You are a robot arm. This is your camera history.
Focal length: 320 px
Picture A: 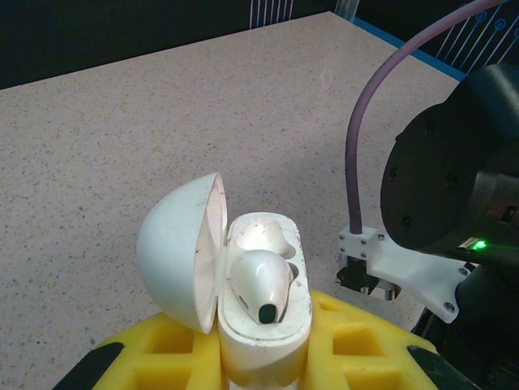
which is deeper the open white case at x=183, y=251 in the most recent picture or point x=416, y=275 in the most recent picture point x=416, y=275 in the most recent picture
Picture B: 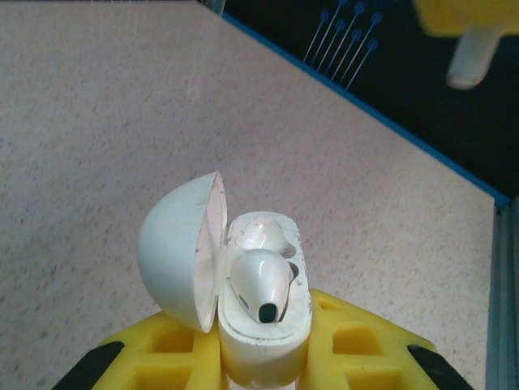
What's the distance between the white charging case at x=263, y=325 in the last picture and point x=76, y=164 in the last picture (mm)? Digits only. 279
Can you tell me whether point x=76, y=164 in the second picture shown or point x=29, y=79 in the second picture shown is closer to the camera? point x=76, y=164 in the second picture shown
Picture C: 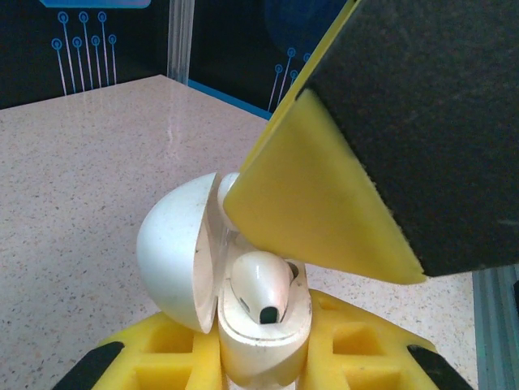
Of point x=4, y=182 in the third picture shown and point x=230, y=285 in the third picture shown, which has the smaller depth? point x=230, y=285 in the third picture shown
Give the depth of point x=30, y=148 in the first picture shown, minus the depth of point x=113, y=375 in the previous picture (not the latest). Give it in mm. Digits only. 329
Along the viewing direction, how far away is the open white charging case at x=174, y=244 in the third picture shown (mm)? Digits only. 61
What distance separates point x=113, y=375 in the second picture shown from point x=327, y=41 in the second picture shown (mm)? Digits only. 682
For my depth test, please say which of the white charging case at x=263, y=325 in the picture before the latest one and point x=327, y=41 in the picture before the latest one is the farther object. point x=327, y=41 in the picture before the latest one
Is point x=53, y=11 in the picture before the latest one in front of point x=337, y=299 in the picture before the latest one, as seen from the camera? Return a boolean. false
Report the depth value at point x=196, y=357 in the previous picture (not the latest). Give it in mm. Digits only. 58
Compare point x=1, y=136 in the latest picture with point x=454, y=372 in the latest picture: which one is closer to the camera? point x=454, y=372 in the latest picture
